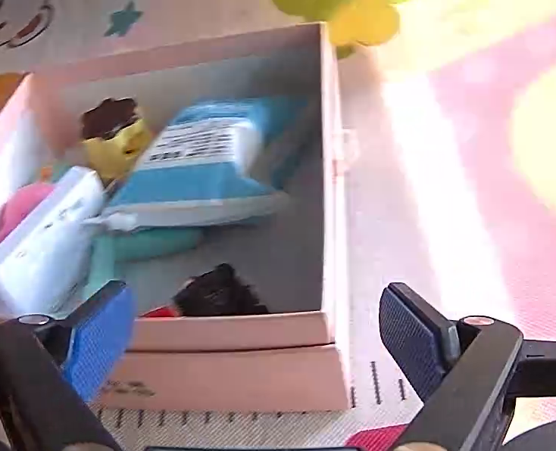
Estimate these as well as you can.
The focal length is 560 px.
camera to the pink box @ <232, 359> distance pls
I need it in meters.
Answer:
roughly 0.188 meters
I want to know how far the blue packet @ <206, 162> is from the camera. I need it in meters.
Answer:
roughly 0.272 meters
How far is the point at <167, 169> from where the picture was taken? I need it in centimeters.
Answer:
roughly 27.4 centimeters
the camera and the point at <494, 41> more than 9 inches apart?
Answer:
yes
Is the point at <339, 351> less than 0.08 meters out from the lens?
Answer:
no
